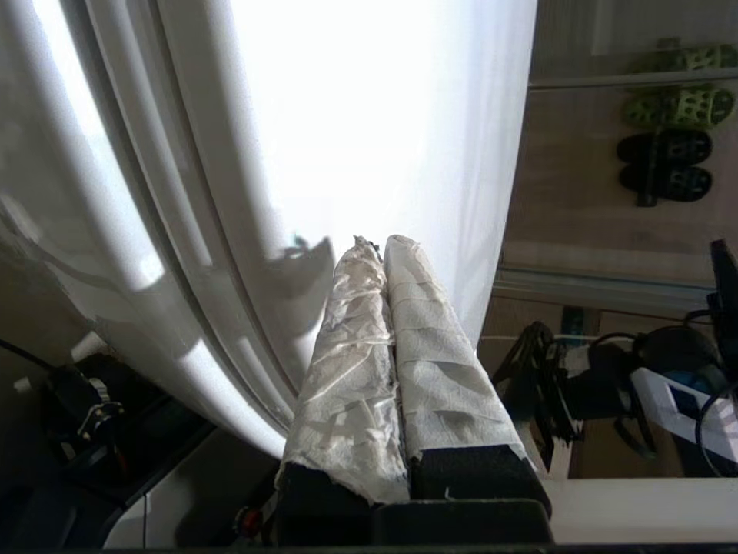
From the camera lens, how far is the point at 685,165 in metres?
1.408

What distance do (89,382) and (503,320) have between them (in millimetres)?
1024

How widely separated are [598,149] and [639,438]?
116.9cm

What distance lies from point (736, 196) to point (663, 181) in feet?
0.570

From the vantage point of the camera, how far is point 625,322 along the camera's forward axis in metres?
1.152

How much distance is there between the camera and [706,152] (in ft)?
4.544

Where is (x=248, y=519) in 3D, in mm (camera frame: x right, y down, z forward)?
(-112, 226, 454)

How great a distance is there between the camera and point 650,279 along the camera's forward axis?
3.621 ft

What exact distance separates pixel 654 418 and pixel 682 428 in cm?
2.5

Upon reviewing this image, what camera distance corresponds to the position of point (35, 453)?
1.671ft

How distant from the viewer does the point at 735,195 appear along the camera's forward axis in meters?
1.387

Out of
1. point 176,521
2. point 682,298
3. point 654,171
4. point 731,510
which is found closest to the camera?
point 731,510

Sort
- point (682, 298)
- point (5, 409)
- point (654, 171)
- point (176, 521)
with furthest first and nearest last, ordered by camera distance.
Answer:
point (654, 171), point (682, 298), point (5, 409), point (176, 521)

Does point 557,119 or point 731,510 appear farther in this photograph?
point 557,119

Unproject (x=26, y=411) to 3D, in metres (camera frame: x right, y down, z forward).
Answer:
(-0.362, 0.142, 0.500)

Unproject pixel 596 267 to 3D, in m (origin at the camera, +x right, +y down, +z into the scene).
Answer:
(0.503, -0.021, 1.148)

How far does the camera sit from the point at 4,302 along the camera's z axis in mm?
476

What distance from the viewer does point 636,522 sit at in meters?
0.324

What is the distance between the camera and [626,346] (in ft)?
1.876

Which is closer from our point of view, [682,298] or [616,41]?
[682,298]

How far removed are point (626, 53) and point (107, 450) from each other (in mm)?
1612

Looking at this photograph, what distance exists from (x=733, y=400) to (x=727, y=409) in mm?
11

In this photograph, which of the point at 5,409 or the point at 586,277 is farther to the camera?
the point at 586,277
